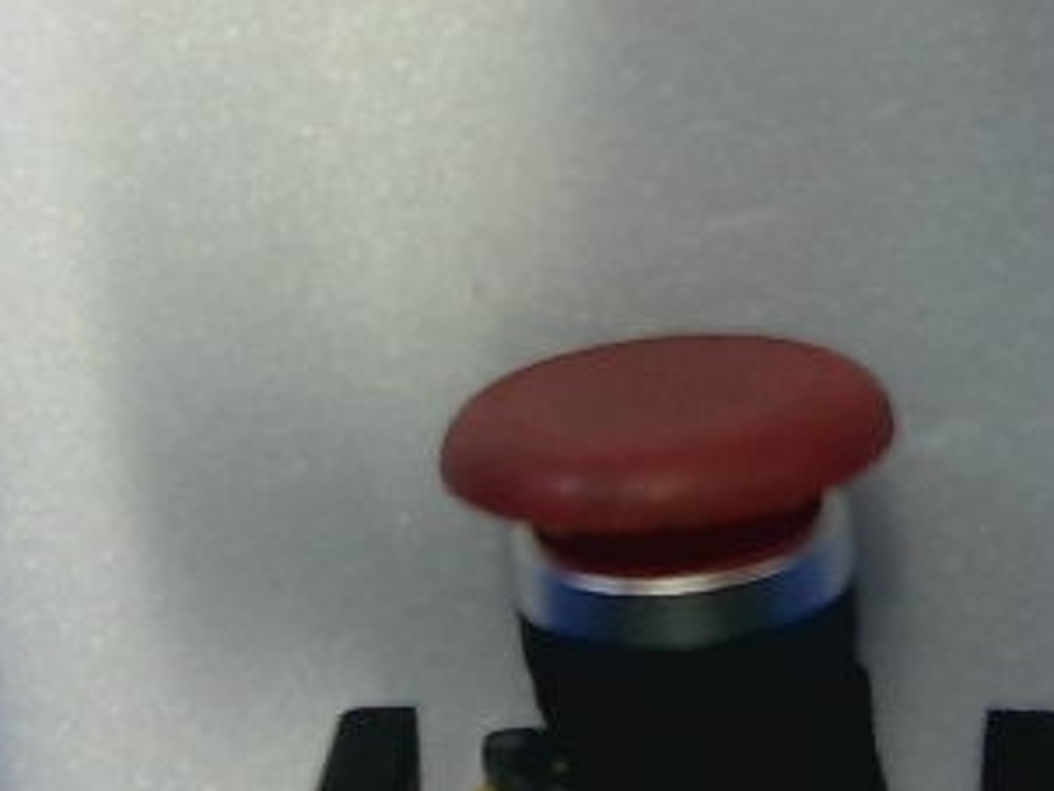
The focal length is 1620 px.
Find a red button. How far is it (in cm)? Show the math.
Pixel: (663, 432)
Endpoints: (441, 462), (890, 408)
Span in the image = √((890 - 441)² + (462 - 408)²) = 452 px
Real span ≈ 3.7 cm
Depth = focal length × real span / span in the image = 1620 × 3.7 / 452 = 13.3 cm
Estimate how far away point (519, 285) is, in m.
0.156
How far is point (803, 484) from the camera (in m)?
0.128
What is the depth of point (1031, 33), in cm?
15.1
